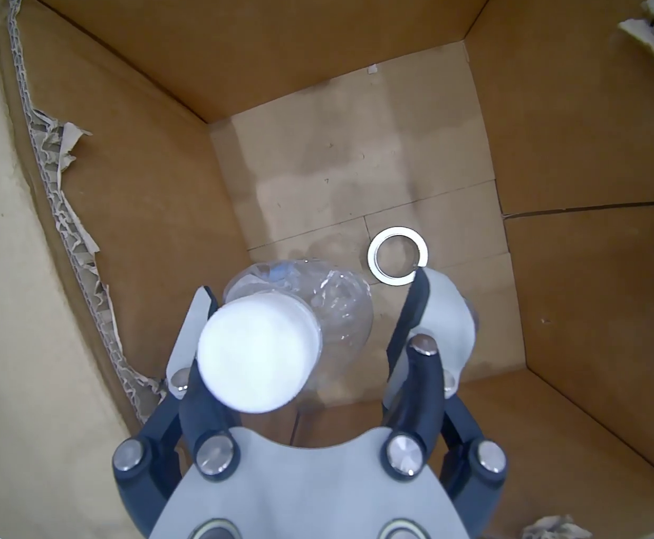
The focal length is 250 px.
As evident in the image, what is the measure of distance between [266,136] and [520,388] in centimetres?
32.3

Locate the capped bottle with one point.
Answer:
(258,355)

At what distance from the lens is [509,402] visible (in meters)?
0.212

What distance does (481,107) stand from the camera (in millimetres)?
211

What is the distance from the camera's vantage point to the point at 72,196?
0.086 meters

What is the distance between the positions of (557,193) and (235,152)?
0.834 ft

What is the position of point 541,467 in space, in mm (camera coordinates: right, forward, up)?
(140, 155, -129)

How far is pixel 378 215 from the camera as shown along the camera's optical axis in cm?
23.0

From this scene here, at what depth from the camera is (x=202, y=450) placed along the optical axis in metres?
0.058

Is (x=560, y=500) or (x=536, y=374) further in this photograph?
(x=536, y=374)

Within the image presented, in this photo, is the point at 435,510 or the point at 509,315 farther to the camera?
the point at 509,315

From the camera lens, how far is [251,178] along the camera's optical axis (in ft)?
0.770

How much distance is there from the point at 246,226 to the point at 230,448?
0.207m

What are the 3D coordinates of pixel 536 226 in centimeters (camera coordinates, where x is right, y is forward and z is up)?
(15.8, 19.0, 3.1)

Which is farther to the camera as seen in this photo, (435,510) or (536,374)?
(536,374)

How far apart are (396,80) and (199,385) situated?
25.8 centimetres

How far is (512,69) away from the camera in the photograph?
165 millimetres

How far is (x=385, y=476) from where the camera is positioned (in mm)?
58
